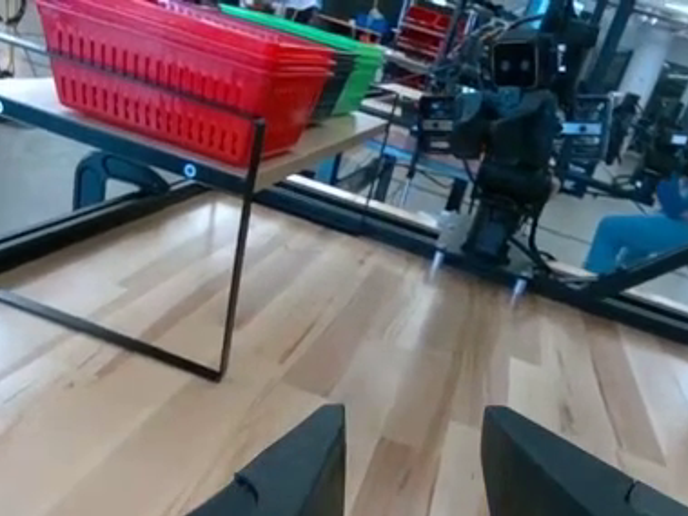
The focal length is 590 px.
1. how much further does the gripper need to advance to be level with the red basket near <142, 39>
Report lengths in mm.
about 253 millimeters
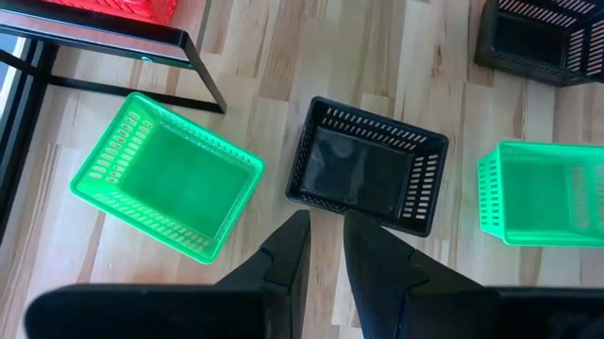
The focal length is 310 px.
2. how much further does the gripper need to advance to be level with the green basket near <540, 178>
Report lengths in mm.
about 267 millimeters
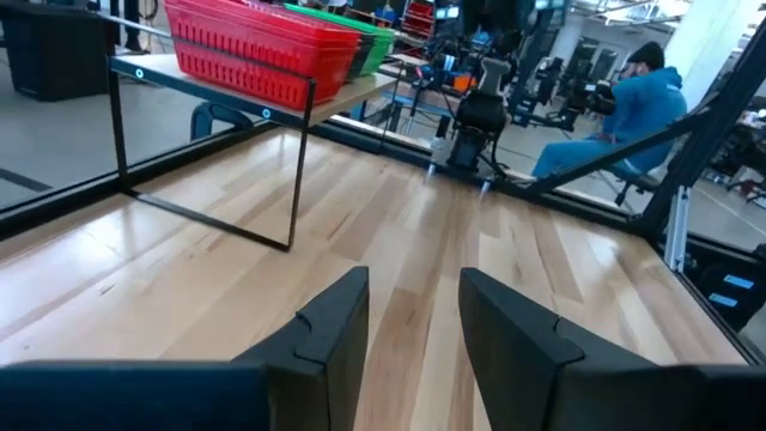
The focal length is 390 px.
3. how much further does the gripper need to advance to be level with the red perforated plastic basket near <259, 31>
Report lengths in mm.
about 247 millimeters
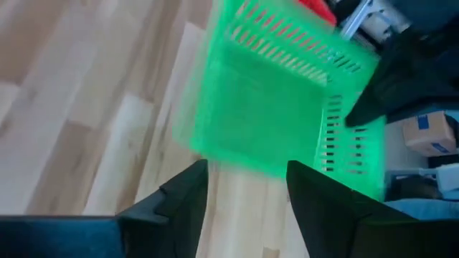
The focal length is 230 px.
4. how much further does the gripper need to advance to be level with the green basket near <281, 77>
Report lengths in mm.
about 282 millimeters
